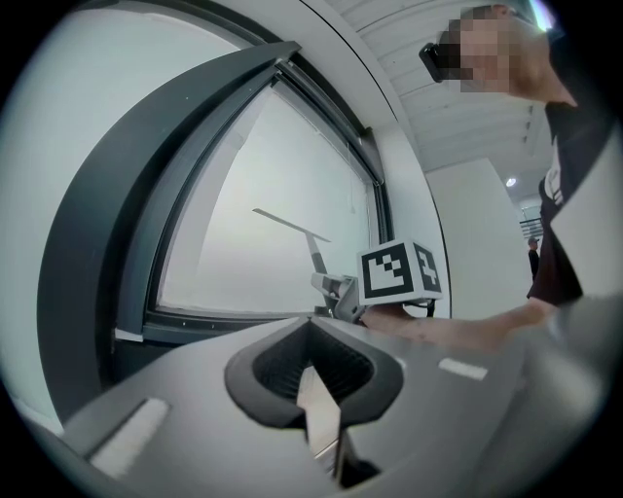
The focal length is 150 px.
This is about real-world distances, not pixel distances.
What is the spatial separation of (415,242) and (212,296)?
0.30m

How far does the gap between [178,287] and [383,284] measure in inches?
10.96

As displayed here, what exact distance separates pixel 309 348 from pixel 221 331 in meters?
0.14

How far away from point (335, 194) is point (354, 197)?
0.19m

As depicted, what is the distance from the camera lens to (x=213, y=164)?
0.24m

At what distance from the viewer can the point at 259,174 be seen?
320mm

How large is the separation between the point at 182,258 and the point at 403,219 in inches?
36.78

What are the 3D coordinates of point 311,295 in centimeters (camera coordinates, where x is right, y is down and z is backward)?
(0.3, 12.3, -38.4)

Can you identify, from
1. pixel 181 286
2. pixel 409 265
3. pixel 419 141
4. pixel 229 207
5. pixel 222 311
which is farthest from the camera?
pixel 419 141

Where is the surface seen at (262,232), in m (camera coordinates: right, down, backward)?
(-0.104, -0.036, -0.306)

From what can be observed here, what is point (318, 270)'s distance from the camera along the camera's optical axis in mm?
278

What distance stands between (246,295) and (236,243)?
0.327 feet

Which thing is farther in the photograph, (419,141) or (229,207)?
(419,141)

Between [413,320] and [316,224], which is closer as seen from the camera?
[413,320]

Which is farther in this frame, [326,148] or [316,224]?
[326,148]

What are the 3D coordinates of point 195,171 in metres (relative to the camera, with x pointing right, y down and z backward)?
(-0.169, -0.114, -0.167)

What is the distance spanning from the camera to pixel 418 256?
0.422 ft

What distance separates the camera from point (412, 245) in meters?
0.13

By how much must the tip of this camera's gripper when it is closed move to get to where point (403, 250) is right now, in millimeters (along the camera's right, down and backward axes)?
(85, -52, -24)

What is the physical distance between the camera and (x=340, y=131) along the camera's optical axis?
54.2cm

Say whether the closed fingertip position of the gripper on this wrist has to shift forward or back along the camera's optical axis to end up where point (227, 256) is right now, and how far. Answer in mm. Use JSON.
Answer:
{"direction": "forward", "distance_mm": 135}

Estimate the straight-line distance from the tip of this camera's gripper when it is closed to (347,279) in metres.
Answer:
0.09

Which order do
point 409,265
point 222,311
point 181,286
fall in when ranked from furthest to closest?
point 222,311, point 181,286, point 409,265

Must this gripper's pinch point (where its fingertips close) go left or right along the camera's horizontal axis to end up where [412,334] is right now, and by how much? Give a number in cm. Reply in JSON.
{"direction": "right", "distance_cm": 10.5}

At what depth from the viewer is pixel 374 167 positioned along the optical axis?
733 millimetres

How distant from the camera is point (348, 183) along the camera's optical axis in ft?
2.26

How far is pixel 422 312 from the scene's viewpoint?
0.56m
